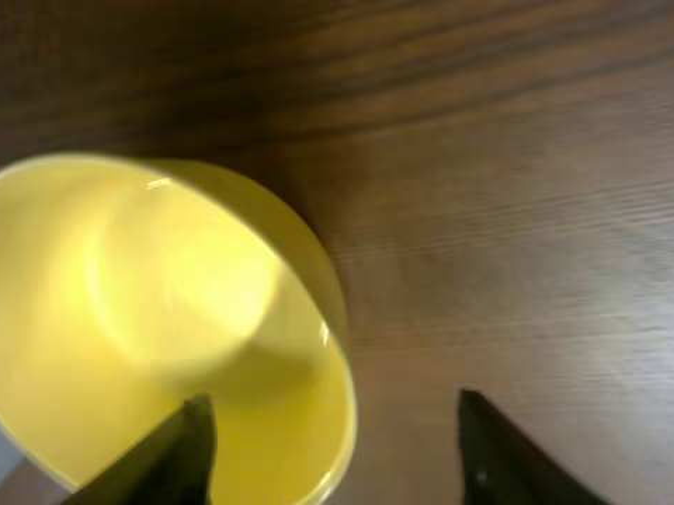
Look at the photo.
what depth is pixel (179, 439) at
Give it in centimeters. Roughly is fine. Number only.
7
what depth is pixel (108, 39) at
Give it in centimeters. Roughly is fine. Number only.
13
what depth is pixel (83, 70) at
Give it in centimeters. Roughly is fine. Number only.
14
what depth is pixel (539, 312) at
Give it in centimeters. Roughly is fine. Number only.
14
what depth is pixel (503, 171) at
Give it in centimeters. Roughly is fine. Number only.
13
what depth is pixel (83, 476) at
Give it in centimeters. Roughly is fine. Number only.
15
